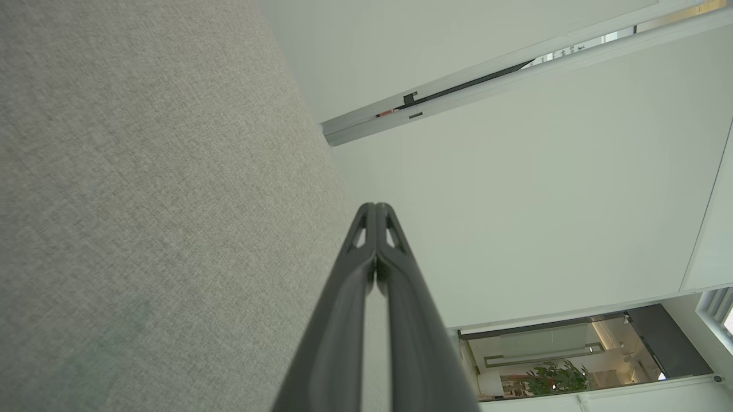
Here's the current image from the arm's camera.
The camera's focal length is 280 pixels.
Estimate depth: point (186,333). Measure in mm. 154
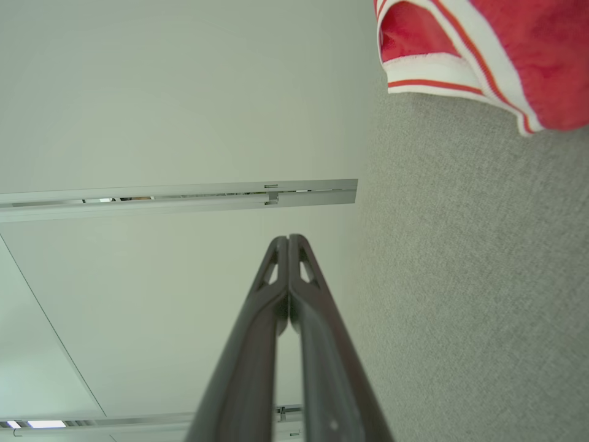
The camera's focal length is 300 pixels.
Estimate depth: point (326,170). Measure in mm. 795
